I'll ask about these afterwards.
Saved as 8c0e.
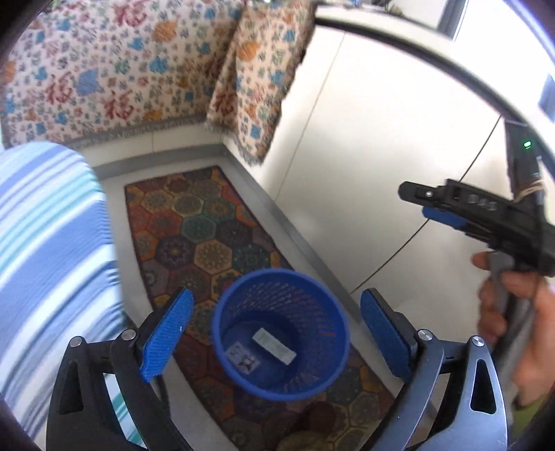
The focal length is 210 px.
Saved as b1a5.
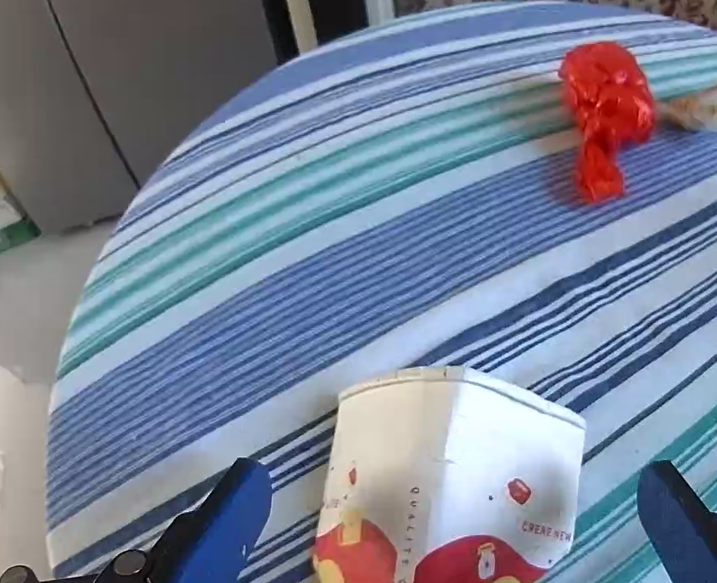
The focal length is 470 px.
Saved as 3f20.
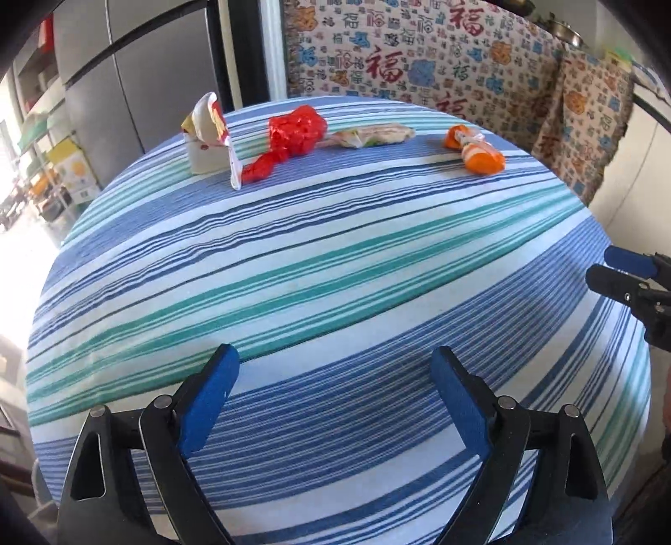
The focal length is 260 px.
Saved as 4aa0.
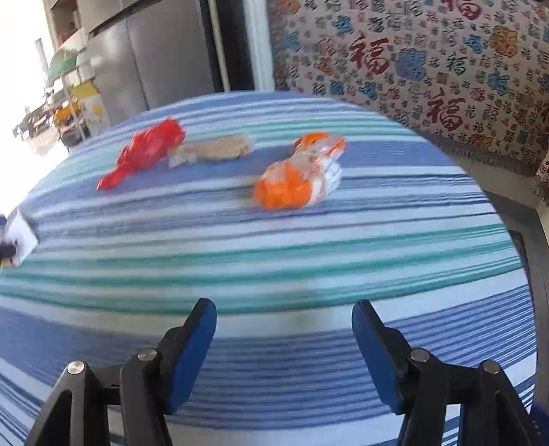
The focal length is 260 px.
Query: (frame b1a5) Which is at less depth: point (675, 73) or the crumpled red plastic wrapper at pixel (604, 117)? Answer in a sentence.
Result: The crumpled red plastic wrapper at pixel (604, 117) is the nearer one.
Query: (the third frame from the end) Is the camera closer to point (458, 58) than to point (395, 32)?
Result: Yep.
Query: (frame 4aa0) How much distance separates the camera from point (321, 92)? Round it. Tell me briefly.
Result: Approximately 0.74 meters.
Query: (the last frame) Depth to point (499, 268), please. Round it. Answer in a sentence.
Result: I'd estimate 0.14 meters.
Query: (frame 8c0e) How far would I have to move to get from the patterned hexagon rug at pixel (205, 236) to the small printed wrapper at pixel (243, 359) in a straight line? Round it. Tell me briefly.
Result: Roughly 0.43 meters in a straight line.
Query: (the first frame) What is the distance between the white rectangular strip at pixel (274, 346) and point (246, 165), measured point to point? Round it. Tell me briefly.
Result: Estimated: 0.69 meters.
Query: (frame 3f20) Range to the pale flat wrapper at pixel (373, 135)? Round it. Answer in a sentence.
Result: I'd say 0.21 meters.
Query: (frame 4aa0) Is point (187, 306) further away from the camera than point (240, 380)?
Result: Yep.
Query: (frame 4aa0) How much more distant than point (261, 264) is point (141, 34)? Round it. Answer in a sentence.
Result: Point (141, 34) sits 0.60 meters further back.
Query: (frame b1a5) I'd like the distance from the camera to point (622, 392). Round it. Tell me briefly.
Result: Estimated at 0.12 meters.
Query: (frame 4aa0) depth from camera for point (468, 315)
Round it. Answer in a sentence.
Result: I'd estimate 0.13 meters.
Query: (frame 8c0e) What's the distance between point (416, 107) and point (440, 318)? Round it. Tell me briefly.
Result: Approximately 0.49 meters.
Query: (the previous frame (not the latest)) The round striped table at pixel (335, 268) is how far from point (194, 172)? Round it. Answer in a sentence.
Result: It comes to 0.17 meters.
